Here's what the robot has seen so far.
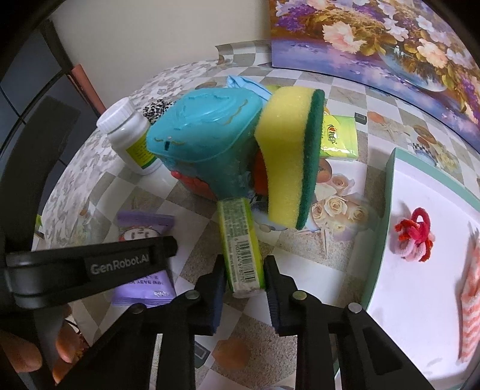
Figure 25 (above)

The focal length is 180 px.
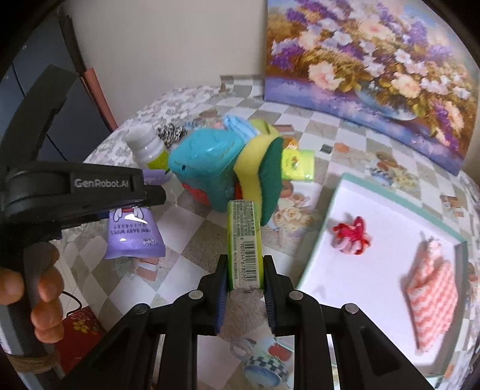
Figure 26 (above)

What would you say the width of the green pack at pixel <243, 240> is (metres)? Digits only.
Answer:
0.020
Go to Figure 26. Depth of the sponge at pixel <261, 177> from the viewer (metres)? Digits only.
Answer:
0.168
